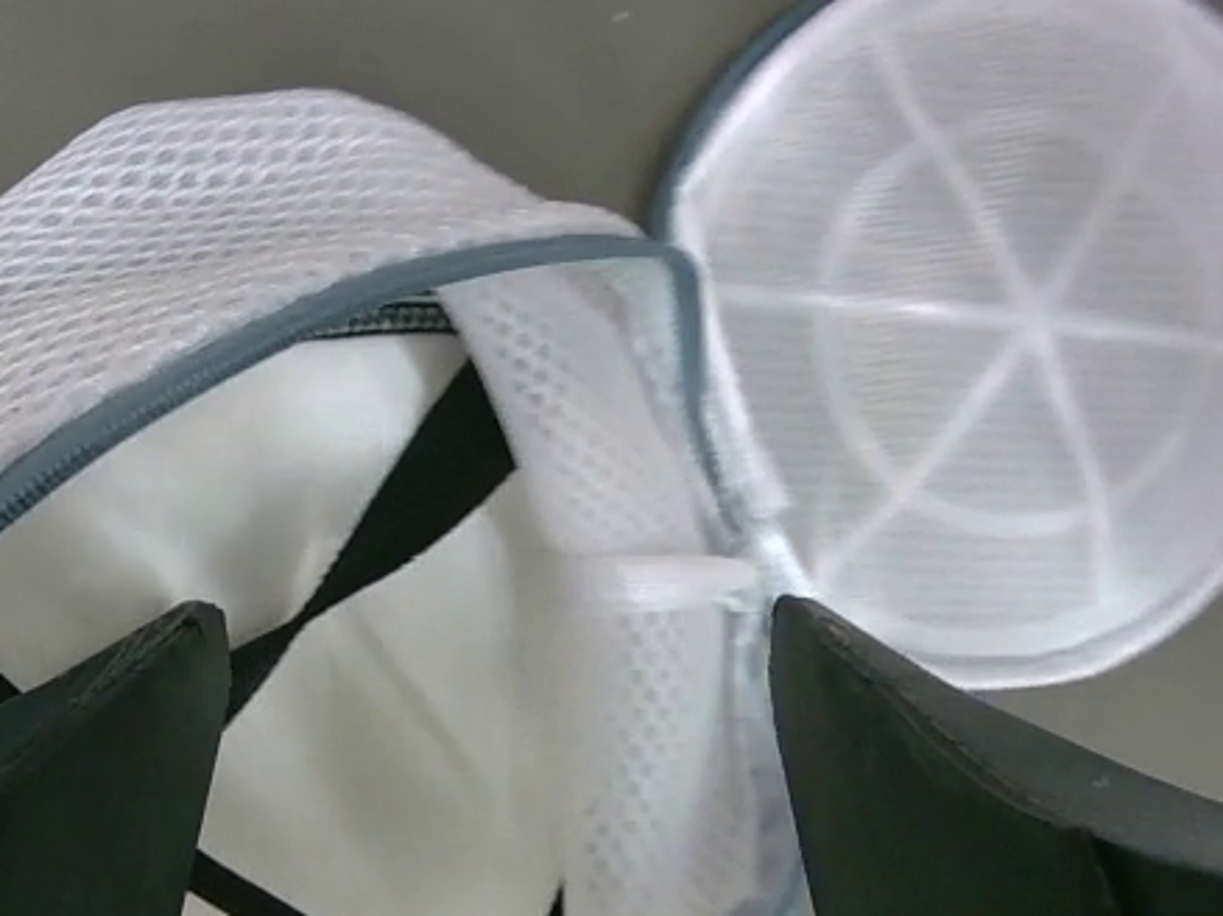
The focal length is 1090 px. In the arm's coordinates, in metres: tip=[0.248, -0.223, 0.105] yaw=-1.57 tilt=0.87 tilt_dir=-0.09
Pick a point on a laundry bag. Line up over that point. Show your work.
Laundry bag: pixel (60, 431)
Spot straight below the gripper: (474, 598)
Offset right in the image ~ -0.053 m
Offset up in the image ~ 0.026 m
Image right, in the arm's axes = (cos(yaw), sin(yaw)) = (cos(-1.57), sin(-1.57)) = (0.001, -1.000)
Image up, in the arm's axes = (-sin(yaw), cos(yaw)) = (1.000, 0.001)
Move = offset right * image right + offset up * image up = -0.053 * (0.001, -1.000) + 0.026 * (1.000, 0.001) = (0.026, 0.053) m
Goal = tip + move = (0.248, -0.223) + (0.026, 0.053) = (0.274, -0.170) m
Length of the move = sqrt(0.026**2 + 0.053**2) = 0.059 m
Lined up to begin with (within 0.02 m)? 0.059 >= 0.02, so no
